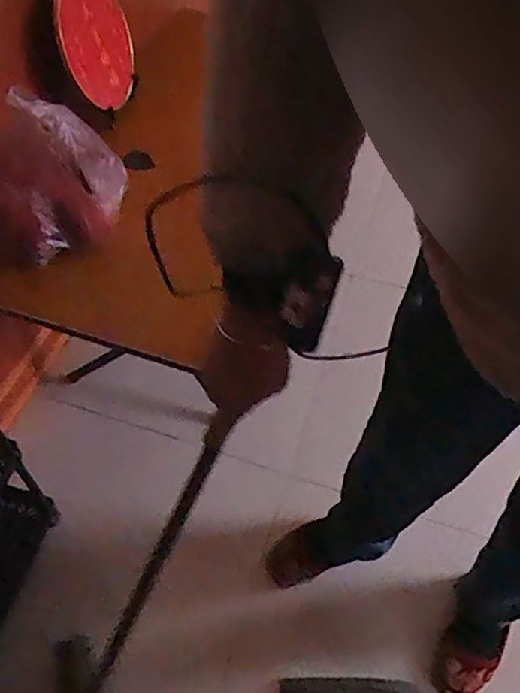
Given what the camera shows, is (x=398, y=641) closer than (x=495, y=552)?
No

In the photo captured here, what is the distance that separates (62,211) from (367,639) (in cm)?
87.9

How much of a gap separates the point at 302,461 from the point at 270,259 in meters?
0.887

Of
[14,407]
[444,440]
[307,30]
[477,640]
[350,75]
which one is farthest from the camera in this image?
[14,407]

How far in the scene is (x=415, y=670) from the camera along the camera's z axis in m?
0.995

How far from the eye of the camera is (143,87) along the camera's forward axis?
1.220 m

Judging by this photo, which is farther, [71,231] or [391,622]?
[391,622]

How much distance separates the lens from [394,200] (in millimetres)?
828

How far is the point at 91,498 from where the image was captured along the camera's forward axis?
45.75 inches

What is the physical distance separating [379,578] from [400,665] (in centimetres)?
14.0

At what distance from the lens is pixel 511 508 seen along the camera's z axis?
32.12 inches

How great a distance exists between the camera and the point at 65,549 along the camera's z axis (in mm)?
1144

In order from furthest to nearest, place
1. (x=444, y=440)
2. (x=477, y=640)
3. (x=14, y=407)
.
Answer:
(x=14, y=407) > (x=477, y=640) > (x=444, y=440)

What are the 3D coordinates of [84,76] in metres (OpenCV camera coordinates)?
(-0.318, -0.490, 1.026)

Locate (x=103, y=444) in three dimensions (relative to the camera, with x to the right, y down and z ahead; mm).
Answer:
(-326, 204, 1195)

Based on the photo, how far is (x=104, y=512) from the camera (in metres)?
1.179

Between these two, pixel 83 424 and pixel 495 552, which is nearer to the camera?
pixel 495 552

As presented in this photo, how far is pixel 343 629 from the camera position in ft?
3.398

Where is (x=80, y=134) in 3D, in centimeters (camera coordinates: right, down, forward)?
(-25.0, -29.5, 79.2)

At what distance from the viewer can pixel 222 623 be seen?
101.6 centimetres

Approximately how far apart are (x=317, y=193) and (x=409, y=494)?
0.579 meters

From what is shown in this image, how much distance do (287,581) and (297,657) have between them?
0.121m

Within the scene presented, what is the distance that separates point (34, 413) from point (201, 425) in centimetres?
35.5
